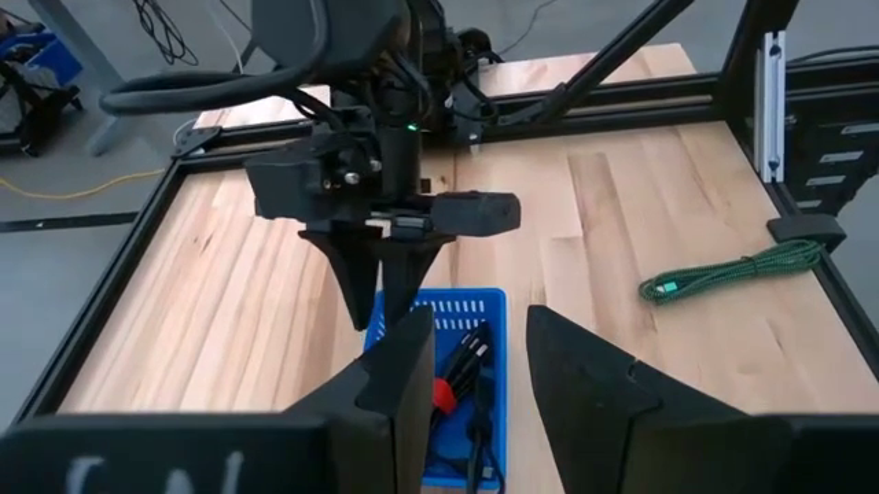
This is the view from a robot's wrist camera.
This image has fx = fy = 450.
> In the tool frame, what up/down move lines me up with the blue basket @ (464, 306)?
down: 124 mm
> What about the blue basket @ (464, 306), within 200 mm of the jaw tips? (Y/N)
N
